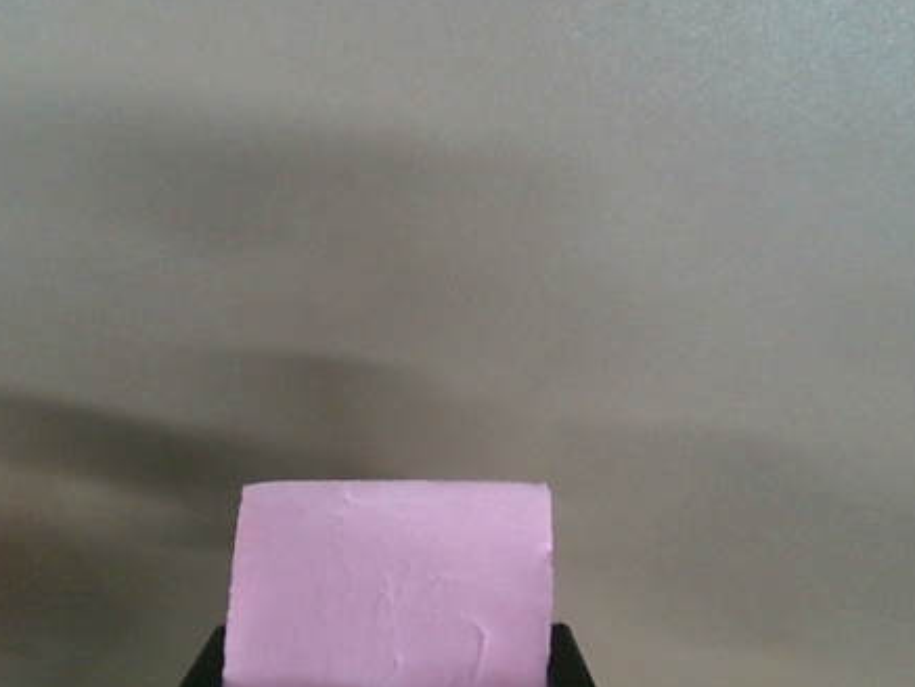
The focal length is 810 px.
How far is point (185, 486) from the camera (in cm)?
31.2
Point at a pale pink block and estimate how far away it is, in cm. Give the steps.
Pixel: (390, 625)
Edges: (229, 622), (549, 622)
Apparent size = 549 − 229 = 320 px
True size ≈ 5.4 cm
Depth = focal length × true size / apparent size = 810 × 5.4 / 320 = 13.7 cm
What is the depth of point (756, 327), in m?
0.265
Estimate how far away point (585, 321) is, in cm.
27.1
